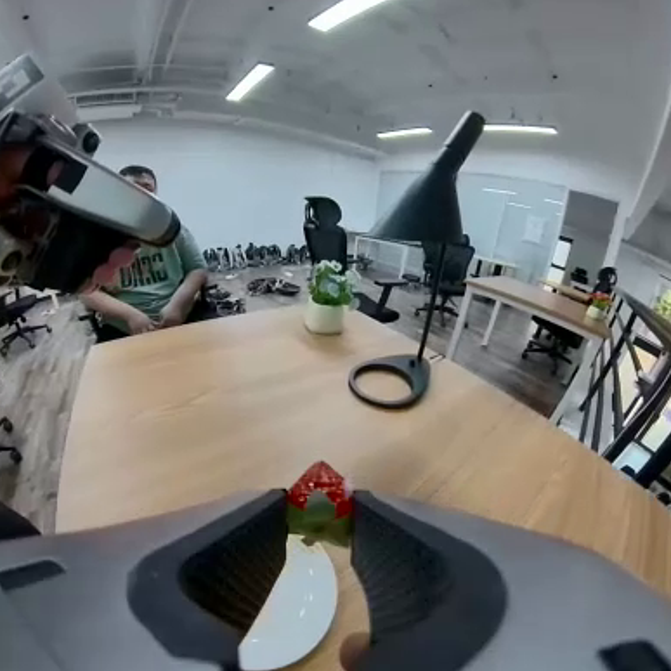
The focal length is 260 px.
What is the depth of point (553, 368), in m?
2.18
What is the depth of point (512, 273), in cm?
399.8
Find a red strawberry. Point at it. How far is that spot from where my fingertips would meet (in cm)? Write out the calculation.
Where the fingertips would meet: pixel (307, 489), depth ≈ 10.7 cm
Red strawberry: pixel (318, 482), depth ≈ 9.8 cm
Ahead = object depth − fingertip depth = 9.8 − 10.7 = -0.9 cm
Right of the fingertips ≈ 0.5 cm
Down from the fingertips ≈ -0.7 cm
Straight-line distance = √(ahead² + right² + down²) = √((-0.9)² + 0.5² + (-0.7)²) = 1.2 cm
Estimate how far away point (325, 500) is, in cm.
9.2
